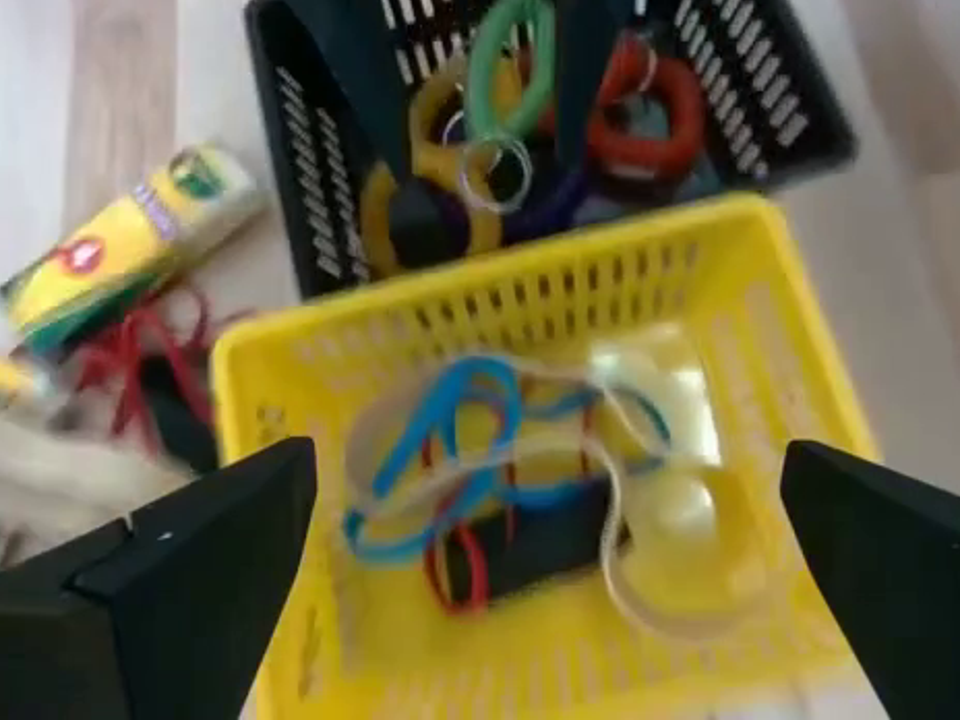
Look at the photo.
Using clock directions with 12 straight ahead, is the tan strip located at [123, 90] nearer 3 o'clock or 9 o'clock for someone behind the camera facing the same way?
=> 9 o'clock
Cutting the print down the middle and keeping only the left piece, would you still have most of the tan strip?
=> yes
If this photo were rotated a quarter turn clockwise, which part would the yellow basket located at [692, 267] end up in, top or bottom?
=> bottom
